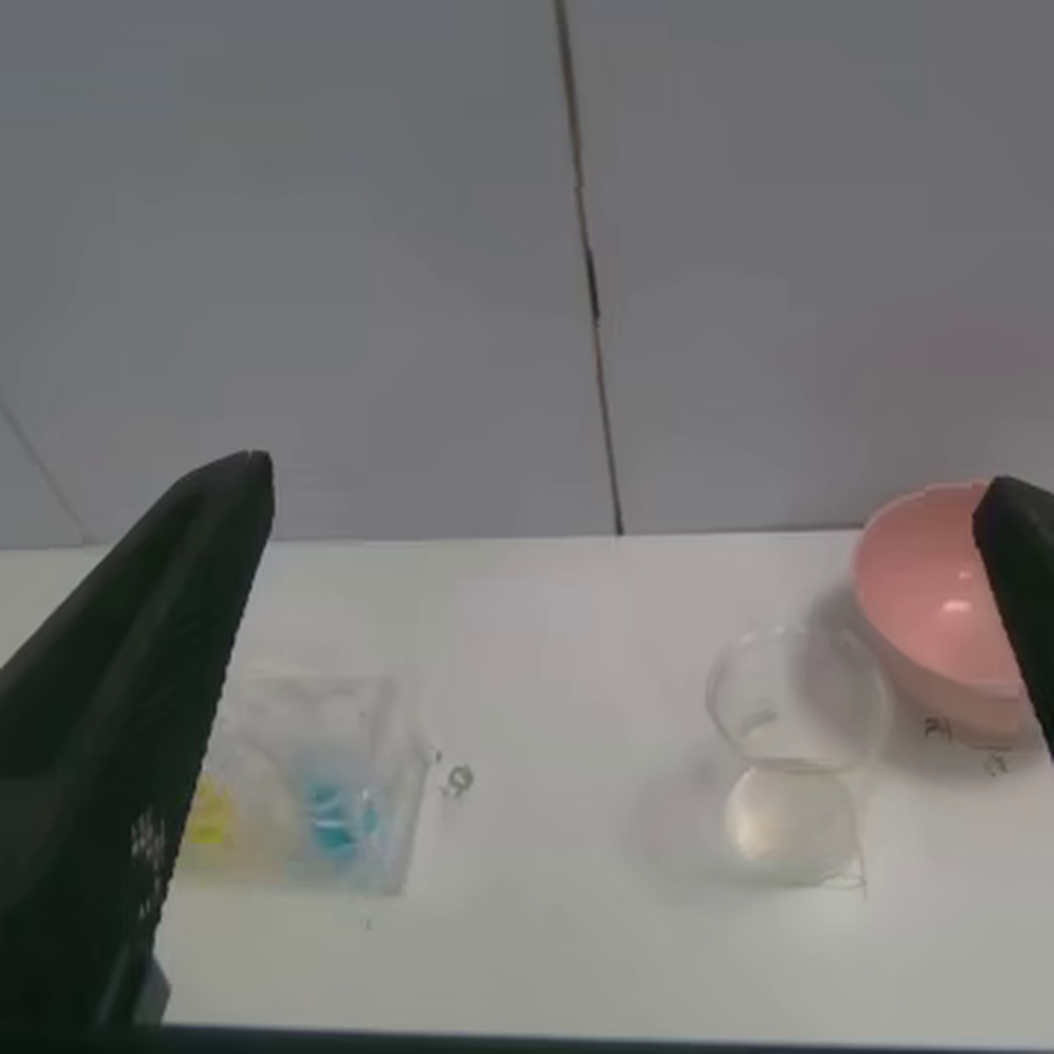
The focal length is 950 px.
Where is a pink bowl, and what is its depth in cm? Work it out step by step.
Location: (923, 595)
Opposite edges: (911, 497), (961, 729)
Span in pixels = √((961 − 911)² + (729 − 497)²) = 237 px
Actual span ≈ 13.2 cm
Distance from the camera = focal length × actual span ÷ span in pixels = 950 × 13.2 ÷ 237 = 52.9 cm
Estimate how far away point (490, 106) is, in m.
0.46
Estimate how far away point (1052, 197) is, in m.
0.46
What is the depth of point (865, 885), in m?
0.46
